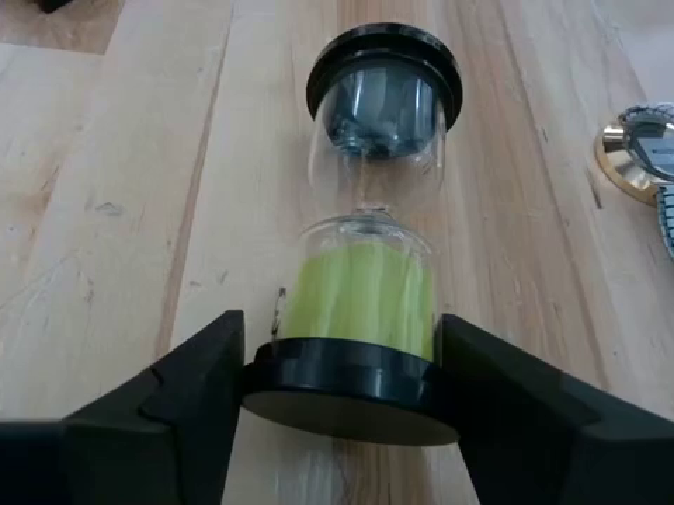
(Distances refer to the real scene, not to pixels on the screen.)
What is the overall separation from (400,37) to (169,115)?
0.081 meters

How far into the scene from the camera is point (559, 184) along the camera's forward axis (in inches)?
6.65

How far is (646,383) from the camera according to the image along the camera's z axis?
0.136 metres

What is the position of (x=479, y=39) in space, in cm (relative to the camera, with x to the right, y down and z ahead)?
(6.1, -9.2, 20.3)

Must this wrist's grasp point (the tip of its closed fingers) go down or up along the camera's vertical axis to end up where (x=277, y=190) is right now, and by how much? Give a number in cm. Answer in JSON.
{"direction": "up", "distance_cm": 4.0}

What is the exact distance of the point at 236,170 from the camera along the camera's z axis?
0.482 feet

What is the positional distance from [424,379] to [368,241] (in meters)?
0.029

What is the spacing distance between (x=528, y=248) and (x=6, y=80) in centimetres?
18.5

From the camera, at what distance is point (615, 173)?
0.174 m

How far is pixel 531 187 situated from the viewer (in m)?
0.166

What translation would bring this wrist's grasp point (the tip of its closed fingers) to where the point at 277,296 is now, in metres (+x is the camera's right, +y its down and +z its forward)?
(-0.019, -0.007, 0.019)

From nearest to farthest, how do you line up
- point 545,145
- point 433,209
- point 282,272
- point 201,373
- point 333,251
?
point 201,373 → point 333,251 → point 282,272 → point 433,209 → point 545,145

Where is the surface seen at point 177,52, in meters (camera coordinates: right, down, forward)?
(-0.060, -0.076, 0.169)

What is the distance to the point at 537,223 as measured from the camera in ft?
0.519

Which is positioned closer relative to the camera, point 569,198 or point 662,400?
point 662,400

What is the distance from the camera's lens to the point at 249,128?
157 mm

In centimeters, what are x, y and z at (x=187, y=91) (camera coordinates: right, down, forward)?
(-5.4, -5.8, 16.0)

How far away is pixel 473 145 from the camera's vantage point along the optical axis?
0.171 metres

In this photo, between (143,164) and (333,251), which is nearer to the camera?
(333,251)

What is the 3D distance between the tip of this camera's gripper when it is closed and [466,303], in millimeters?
47

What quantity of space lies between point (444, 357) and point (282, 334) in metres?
0.035

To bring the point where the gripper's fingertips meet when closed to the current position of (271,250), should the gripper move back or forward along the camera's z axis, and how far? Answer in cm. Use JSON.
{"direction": "forward", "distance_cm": 2.6}

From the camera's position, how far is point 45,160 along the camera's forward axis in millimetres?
136

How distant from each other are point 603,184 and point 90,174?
17.6cm

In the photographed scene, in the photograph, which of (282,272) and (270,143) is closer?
(282,272)

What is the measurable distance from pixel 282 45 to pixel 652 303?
158mm

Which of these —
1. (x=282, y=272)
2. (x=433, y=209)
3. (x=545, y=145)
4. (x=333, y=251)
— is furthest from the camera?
(x=545, y=145)
